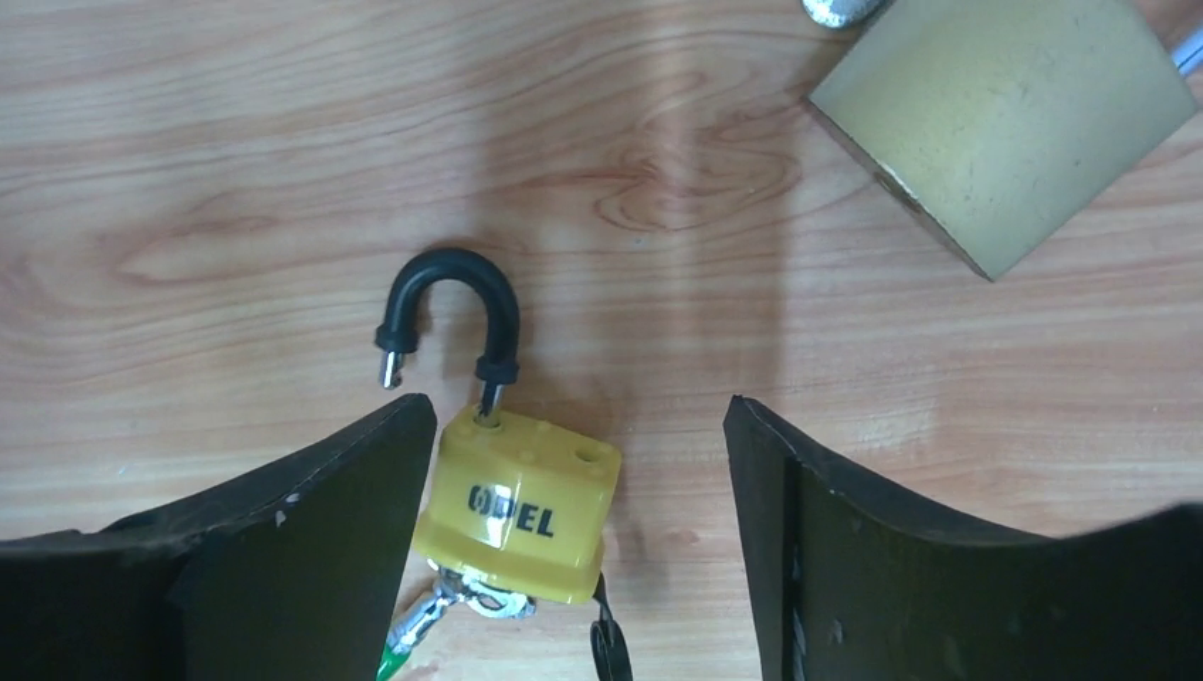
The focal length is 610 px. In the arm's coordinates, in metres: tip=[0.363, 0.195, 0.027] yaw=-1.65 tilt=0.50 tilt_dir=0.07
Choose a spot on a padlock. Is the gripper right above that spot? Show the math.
Padlock: pixel (1000, 102)
Going straight down, the gripper lands at: (576, 388)
Error right in the image ≈ 0.082 m
Error up in the image ≈ 0.070 m
Image right, in the arm's axes = (cos(yaw), sin(yaw)) = (cos(-1.65), sin(-1.65)) = (-0.079, -0.997)
Image up, in the arm's axes = (-sin(yaw), cos(yaw)) = (0.997, -0.079)
Move = error right × image right + error up × image up = 0.082 × (-0.079, -0.997) + 0.070 × (0.997, -0.079) = (0.063, -0.087) m
Goal = tip + move = (0.363, 0.195) + (0.063, -0.087) = (0.426, 0.108) m
Distance to move = √(0.063² + (-0.087)²) = 0.107 m
Lined up (within 0.02 m)? 0.107 ≥ 0.02, so no
